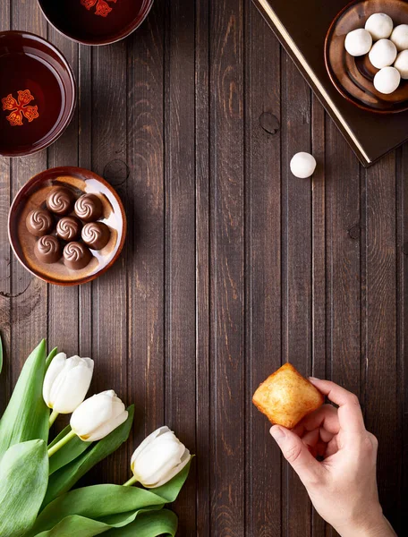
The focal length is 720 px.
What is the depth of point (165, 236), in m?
0.729
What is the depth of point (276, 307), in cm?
73.3
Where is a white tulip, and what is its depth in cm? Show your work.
Position in the image: (158, 458)
Endpoints: (131, 483), (177, 438)
Size in pixels = √((177 - 131)² + (483 - 438)²) = 64 px
Physical size ≈ 6.1 cm
Depth = focal length × physical size / size in pixels = 720 × 6.1 / 64 = 68.6 cm
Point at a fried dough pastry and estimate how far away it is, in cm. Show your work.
Position in the image: (286, 396)
Endpoints: (252, 398), (322, 396)
Size in pixels = √((322 - 252)² + (398 - 396)²) = 70 px
Physical size ≈ 6.4 cm
Depth = focal length × physical size / size in pixels = 720 × 6.4 / 70 = 65.8 cm
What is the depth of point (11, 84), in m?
0.710
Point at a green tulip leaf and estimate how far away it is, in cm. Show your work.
Position in the image: (97, 507)
Endpoints: (37, 519), (160, 498)
Size in pixels = √((160 - 37)² + (519 - 498)²) = 125 px
Physical size ≈ 11.8 cm
Depth = focal length × physical size / size in pixels = 720 × 11.8 / 125 = 68.0 cm
